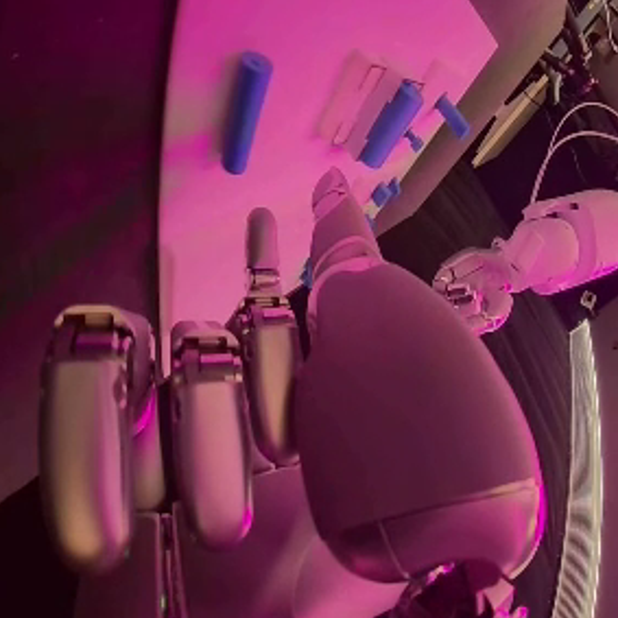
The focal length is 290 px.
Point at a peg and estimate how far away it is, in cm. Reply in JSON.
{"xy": [250, 114], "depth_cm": 11.7}
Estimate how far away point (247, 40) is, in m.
0.104
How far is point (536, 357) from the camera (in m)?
1.815
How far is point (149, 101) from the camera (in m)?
0.096
